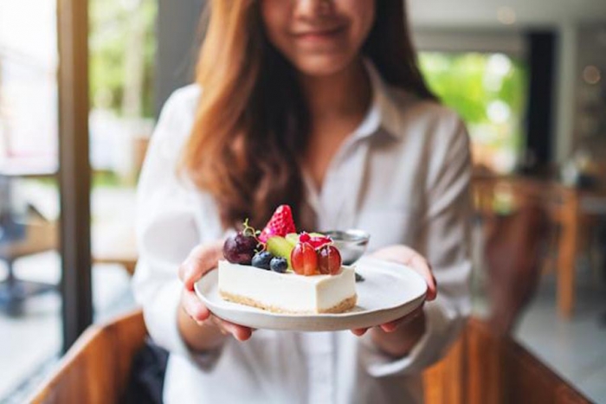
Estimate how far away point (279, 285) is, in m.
0.509
